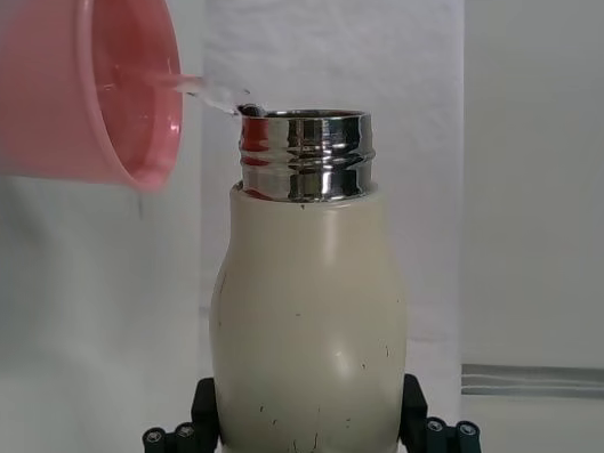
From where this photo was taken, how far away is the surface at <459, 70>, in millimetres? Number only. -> 554
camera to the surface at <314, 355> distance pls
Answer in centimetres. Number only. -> 13
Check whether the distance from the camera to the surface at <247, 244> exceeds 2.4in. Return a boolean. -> true
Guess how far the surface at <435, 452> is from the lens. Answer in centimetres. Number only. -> 14
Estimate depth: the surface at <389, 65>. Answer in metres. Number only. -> 0.55
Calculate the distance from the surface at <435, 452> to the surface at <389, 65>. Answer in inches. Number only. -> 19
